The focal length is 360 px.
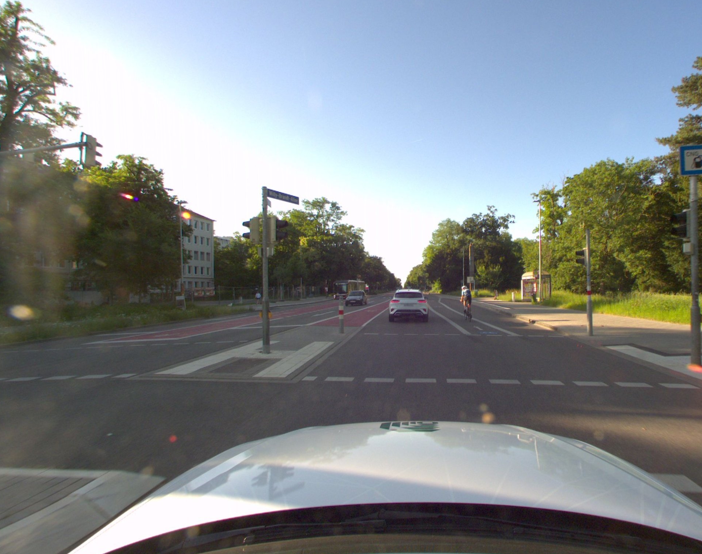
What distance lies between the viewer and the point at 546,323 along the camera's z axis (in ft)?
43.4

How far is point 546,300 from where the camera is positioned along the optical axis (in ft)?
86.0

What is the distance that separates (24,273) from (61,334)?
809 centimetres

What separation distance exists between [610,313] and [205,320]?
77.2 ft

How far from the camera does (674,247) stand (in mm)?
37820

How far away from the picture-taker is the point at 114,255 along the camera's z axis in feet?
98.5

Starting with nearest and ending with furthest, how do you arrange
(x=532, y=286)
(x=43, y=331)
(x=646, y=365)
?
(x=646, y=365) < (x=43, y=331) < (x=532, y=286)

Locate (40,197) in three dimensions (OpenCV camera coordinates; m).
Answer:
(-18.01, -4.62, 24.37)

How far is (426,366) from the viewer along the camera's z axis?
6754 mm

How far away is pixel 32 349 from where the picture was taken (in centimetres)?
1345

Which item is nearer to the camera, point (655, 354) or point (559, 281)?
point (655, 354)

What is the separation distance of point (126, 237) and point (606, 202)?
2012 inches

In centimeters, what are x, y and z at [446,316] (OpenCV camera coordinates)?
(522, 212, 1845)

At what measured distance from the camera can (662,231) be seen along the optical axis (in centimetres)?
4724

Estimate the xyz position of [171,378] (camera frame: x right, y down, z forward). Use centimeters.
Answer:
(-300, 174, 662)

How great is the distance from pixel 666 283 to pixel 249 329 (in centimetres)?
6301

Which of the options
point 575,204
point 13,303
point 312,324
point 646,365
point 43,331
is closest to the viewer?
point 646,365

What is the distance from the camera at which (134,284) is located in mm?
32241

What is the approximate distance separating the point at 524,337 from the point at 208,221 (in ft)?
275

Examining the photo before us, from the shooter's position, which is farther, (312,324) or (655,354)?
(312,324)

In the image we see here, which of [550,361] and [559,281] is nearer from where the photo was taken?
[550,361]

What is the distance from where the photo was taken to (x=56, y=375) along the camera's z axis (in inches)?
306

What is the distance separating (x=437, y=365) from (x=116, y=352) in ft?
29.4
